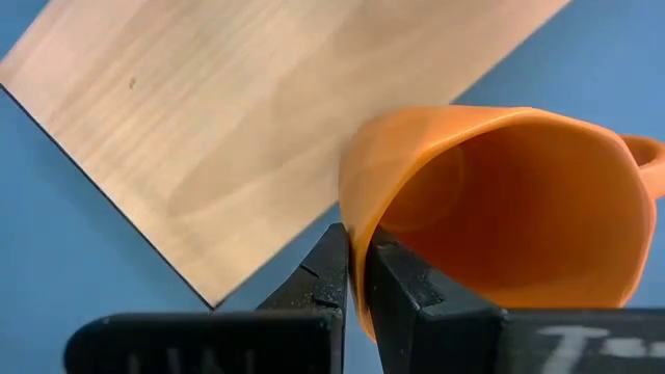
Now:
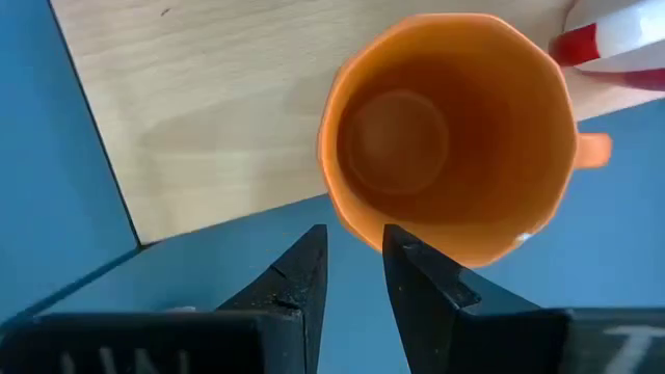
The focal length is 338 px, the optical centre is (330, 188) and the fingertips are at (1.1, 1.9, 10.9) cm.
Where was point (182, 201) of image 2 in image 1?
[225, 252]
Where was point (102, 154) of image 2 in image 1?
[137, 234]
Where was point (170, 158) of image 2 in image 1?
[196, 216]
